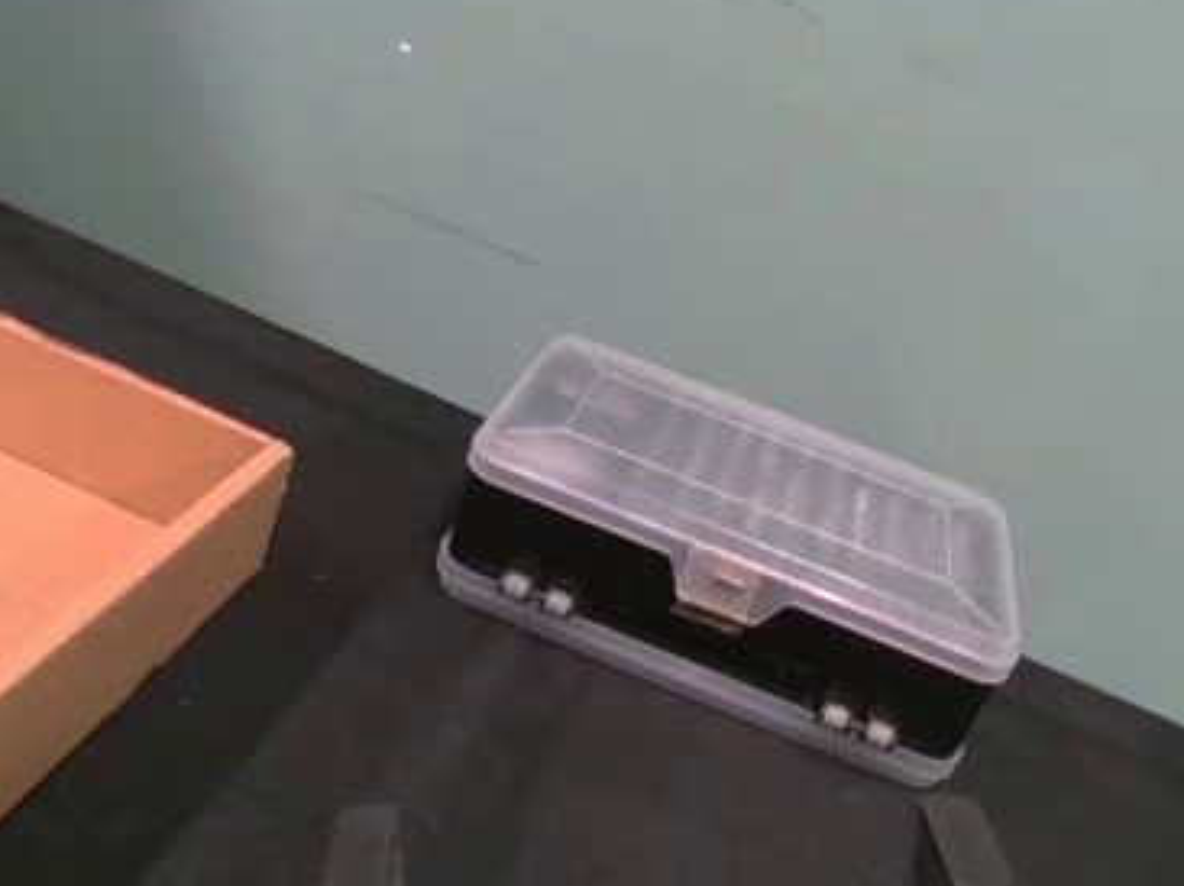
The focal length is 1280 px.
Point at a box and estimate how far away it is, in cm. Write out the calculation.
Position in the image: (690, 538)
Endpoints: (470, 449), (1014, 667)
Size in the image = sqrt((1014 - 470)^2 + (667 - 449)^2) = 586 px
Actual size ≈ 15.3 cm
Distance = focal length * actual size / size in the image = 1280 * 15.3 / 586 = 33.4 cm
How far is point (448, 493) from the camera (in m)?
0.408
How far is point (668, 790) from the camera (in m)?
0.319
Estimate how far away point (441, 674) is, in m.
0.333
